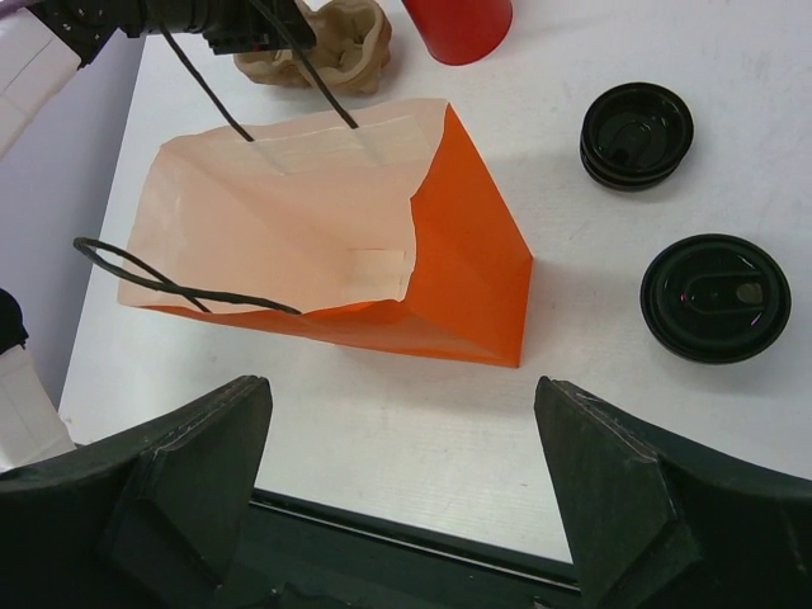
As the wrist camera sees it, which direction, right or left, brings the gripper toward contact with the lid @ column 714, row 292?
right

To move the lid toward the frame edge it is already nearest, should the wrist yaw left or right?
left

